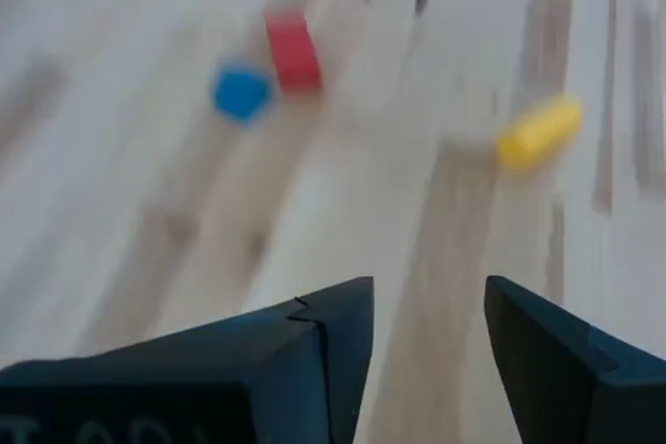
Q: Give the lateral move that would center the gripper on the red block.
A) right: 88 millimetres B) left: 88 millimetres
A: B
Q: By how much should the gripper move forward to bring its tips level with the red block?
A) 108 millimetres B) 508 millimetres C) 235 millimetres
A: C
